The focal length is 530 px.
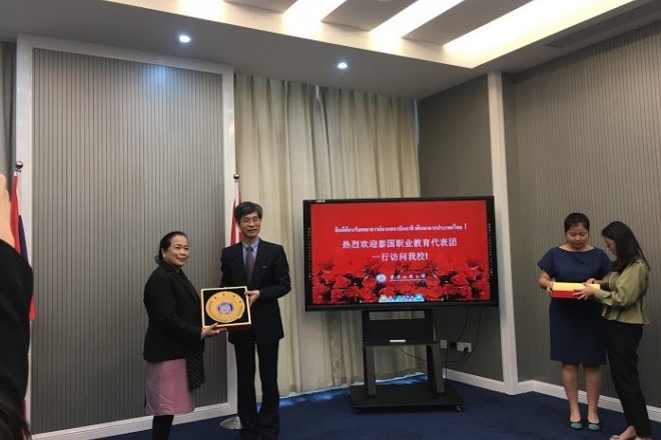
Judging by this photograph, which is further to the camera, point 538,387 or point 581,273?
point 538,387

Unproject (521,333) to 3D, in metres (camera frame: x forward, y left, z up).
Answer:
(4.29, -1.54, -0.92)

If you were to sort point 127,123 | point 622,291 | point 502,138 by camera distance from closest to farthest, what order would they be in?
point 622,291, point 127,123, point 502,138

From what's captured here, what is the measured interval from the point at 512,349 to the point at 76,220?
11.0 feet

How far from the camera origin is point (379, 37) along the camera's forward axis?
3914 mm

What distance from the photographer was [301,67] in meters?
4.18

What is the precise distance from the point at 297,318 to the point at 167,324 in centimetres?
173

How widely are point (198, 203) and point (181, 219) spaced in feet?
0.56

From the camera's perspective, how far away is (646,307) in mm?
3516

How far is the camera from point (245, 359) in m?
3.30

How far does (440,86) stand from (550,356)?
2.43m

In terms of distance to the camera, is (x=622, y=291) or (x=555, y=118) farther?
(x=555, y=118)

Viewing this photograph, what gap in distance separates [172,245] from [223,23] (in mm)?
1445

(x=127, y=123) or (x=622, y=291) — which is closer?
(x=622, y=291)

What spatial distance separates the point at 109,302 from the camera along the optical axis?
3.52 m

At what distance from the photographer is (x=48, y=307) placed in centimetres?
334

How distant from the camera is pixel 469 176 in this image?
461 centimetres

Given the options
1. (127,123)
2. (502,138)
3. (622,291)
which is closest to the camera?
(622,291)

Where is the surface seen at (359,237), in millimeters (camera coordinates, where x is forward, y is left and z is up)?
(4125, -222, -136)

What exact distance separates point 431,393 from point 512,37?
2764 millimetres

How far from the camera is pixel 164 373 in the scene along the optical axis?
112 inches

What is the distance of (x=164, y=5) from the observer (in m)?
3.17

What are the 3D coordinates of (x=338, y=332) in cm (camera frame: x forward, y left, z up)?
(458, -6, -97)
